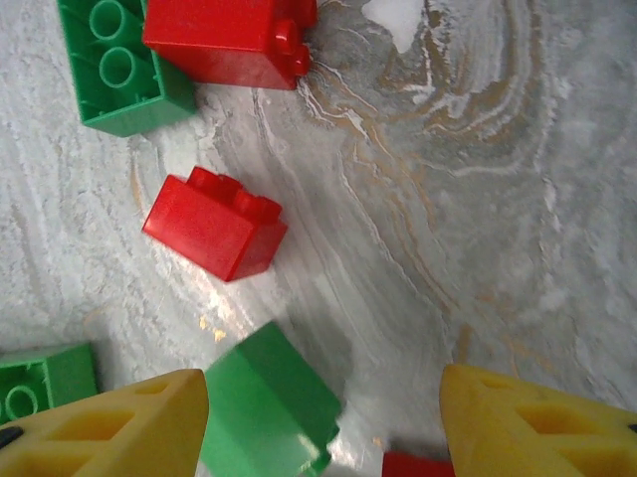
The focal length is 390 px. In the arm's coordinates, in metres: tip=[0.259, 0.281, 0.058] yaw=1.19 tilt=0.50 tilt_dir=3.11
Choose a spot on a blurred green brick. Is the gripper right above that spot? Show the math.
Blurred green brick: pixel (268, 412)
Going straight down, the gripper lands at: (346, 344)
Error right in the image ≈ -0.018 m
Error up in the image ≈ -0.012 m
Image right, in the arm's axes = (cos(yaw), sin(yaw)) = (cos(1.19), sin(1.19)) = (0.372, 0.928)
Image up, in the arm's axes = (-sin(yaw), cos(yaw)) = (-0.928, 0.372)
Move = error right × image right + error up × image up = -0.018 × (0.372, 0.928) + (-0.012) × (-0.928, 0.372) = (0.004, -0.021) m
Target = tip + move = (0.259, 0.281) + (0.004, -0.021) = (0.263, 0.260) m
Distance to move = √(0.004² + (-0.021)²) = 0.021 m
Lined up (within 0.02 m)? 0.021 ≥ 0.02, so no
